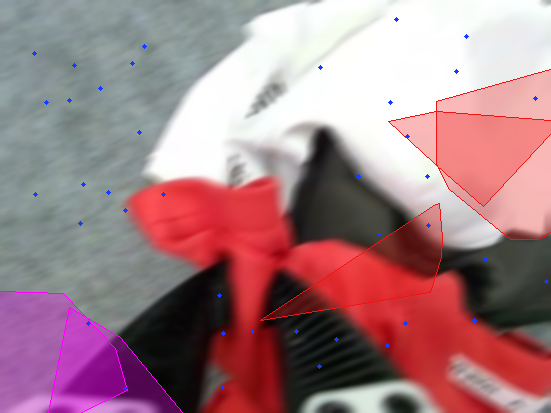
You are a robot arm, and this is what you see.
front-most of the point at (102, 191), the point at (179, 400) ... the point at (179, 400)
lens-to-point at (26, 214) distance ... 24.5cm
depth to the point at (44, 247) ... 24.0cm
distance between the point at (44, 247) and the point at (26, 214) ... 2.4cm
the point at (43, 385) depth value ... 24.0cm
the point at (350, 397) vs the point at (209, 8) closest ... the point at (350, 397)
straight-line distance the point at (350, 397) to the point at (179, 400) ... 3.2cm
